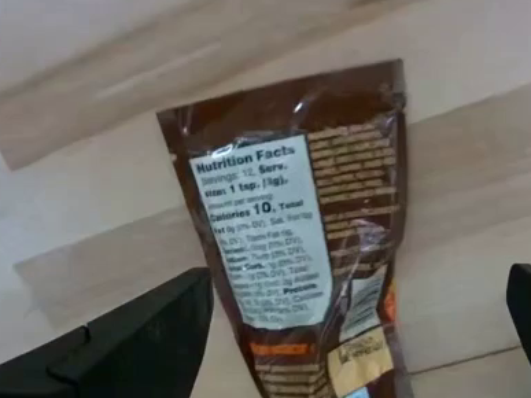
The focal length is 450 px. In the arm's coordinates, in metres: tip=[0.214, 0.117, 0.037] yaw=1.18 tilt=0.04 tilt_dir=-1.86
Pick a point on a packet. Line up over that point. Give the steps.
Packet: at (290, 148)
Where the gripper would land: (365, 229)
Error right in the picture ~ -0.024 m
Error up in the picture ~ 0.025 m
Picture right, in the arm's axes = (cos(yaw), sin(yaw)) = (cos(1.18), sin(1.18)) = (0.381, 0.925)
Picture up, in the arm's axes = (-sin(yaw), cos(yaw)) = (-0.925, 0.381)
Move = error right * picture right + error up * picture up = -0.024 * (0.381, 0.925) + 0.025 * (-0.925, 0.381) = (-0.032, -0.013) m
New position = tip + move = (0.214, 0.117) + (-0.032, -0.013) = (0.182, 0.104) m
Distance to move = sqrt((-0.032)**2 + (-0.013)**2) = 0.035 m
Lined up to begin with (within 0.02 m)? 0.035 >= 0.02, so no
